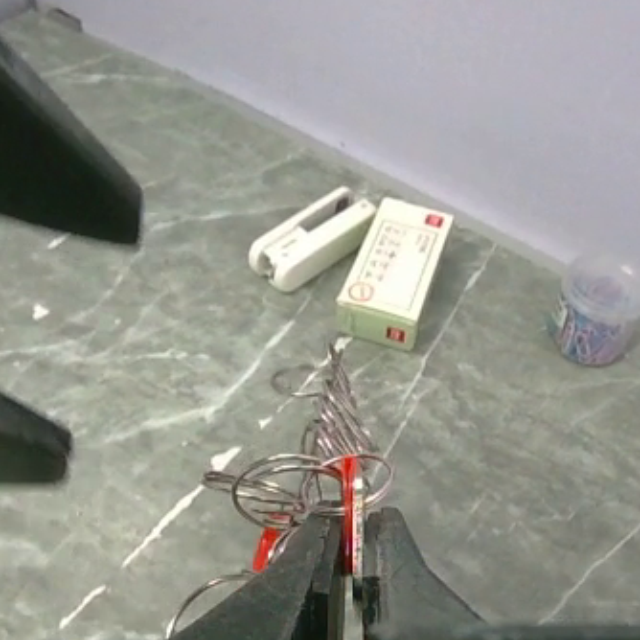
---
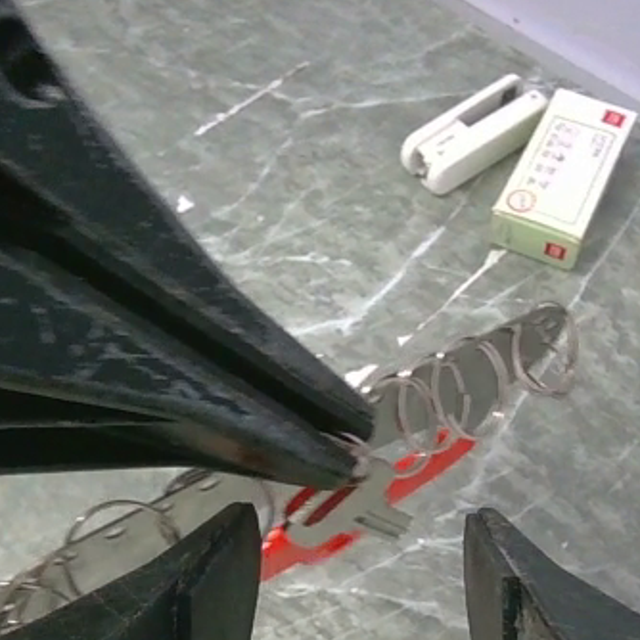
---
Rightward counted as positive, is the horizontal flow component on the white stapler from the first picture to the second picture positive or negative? positive
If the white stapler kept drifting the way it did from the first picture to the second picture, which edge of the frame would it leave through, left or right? right
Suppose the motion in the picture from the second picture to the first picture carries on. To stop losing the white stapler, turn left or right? left
